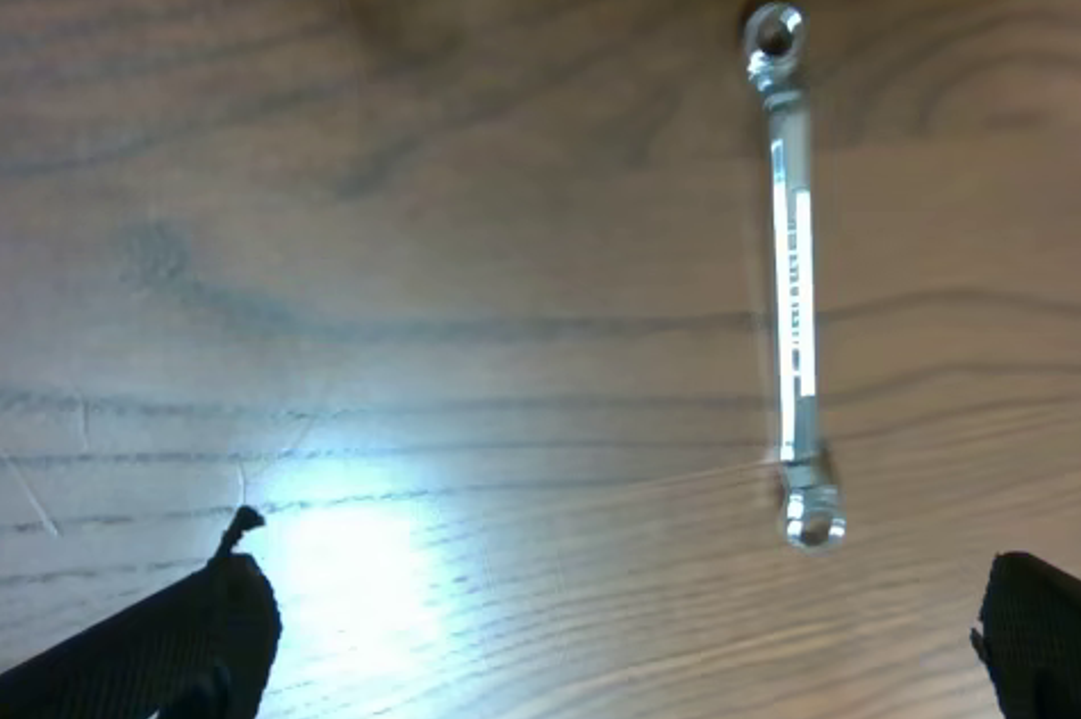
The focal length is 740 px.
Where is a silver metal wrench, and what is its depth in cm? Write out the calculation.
Location: (813, 517)
Edges: (769, 3), (816, 547)
Span in pixels = √((816 - 769)² + (547 - 3)²) = 546 px
Real span ≈ 16.3 cm
Depth = focal length × real span / span in pixels = 740 × 16.3 / 546 = 22.1 cm
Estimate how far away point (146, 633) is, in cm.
7.3
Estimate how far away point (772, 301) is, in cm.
22.4
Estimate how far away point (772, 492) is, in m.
0.245
